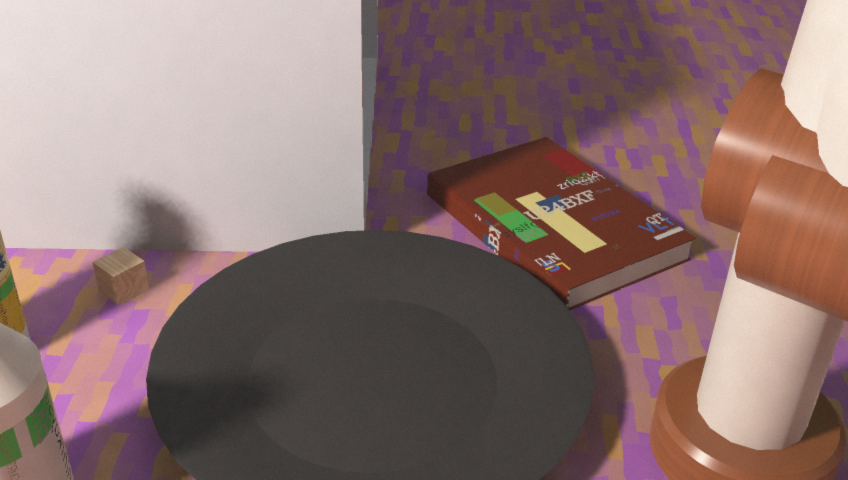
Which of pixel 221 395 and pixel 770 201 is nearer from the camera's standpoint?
pixel 770 201

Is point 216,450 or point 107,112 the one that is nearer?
point 216,450

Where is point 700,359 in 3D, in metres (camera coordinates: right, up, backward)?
(0.161, -0.070, -0.562)

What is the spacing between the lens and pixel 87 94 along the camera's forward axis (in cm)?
62.6

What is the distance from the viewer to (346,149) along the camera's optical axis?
25.63 inches

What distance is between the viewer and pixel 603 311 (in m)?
0.652

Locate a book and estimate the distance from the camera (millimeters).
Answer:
[560, 220], 706 millimeters

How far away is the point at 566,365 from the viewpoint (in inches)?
22.82

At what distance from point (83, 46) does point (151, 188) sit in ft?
0.356

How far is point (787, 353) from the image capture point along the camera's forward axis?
0.466 meters

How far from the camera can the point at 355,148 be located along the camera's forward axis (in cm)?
65.1

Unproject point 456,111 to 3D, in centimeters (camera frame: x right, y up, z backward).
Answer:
(3.0, 11.8, -88.7)

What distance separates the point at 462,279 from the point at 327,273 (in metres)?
0.093

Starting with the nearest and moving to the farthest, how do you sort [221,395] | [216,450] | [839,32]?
1. [839,32]
2. [216,450]
3. [221,395]

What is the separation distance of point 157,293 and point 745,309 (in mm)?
386

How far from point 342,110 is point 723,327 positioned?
283 mm

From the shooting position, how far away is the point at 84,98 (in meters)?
0.627

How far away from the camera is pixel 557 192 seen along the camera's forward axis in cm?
73.8
